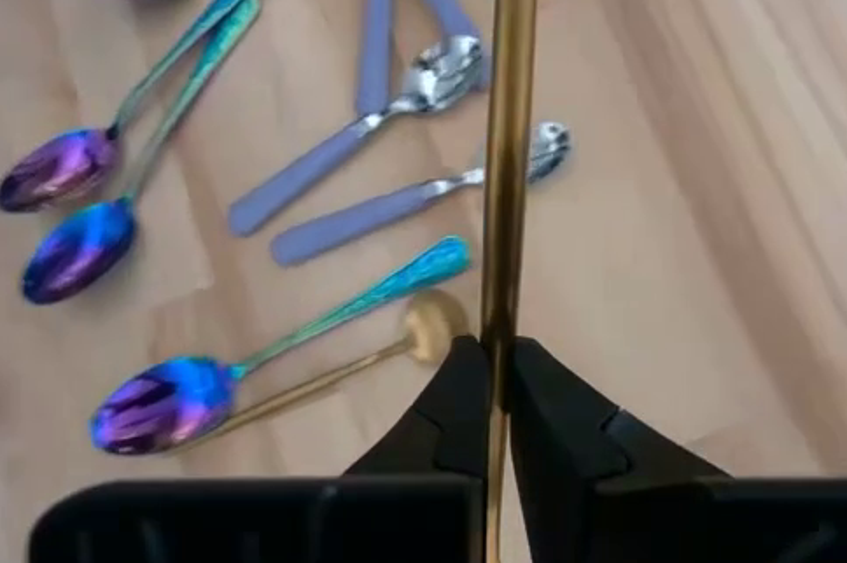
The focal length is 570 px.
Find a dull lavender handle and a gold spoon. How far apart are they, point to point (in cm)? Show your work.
Dull lavender handle: pixel (340, 226), depth ~ 30.6 cm
Gold spoon: pixel (438, 322), depth ~ 29.5 cm
Gap in the image plane ~ 7.3 cm
Depth gap = 30.6 - 29.5 = 1.1 cm
Distance = sqrt(gap in the image plane**2 + depth gap**2) = sqrt(7.3**2 + 1.1**2) = 7.4 cm
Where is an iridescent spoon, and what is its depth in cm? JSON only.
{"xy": [172, 401], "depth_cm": 27.7}
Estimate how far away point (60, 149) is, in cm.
30.7
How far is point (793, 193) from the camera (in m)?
0.294
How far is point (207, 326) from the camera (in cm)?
30.4
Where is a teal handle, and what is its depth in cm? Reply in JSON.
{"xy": [441, 264], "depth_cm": 29.6}
